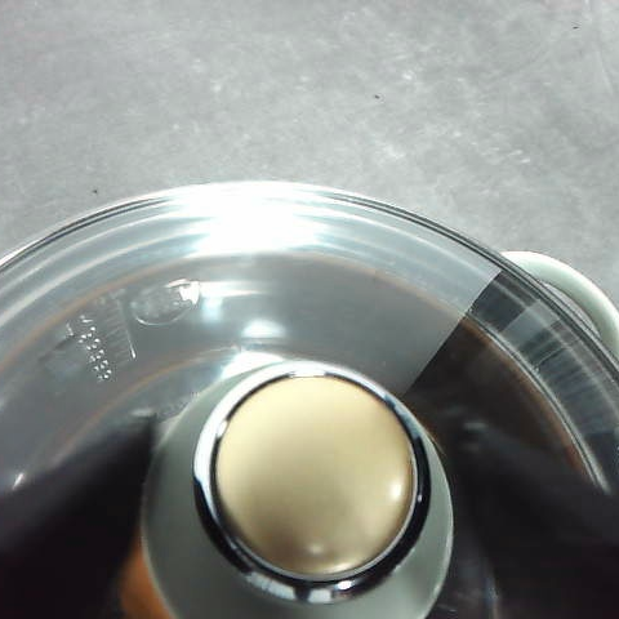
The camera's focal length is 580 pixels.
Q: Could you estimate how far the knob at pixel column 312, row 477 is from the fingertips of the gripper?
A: From the fingertips, the distance to the knob at pixel column 312, row 477 comes to 2.3 cm.
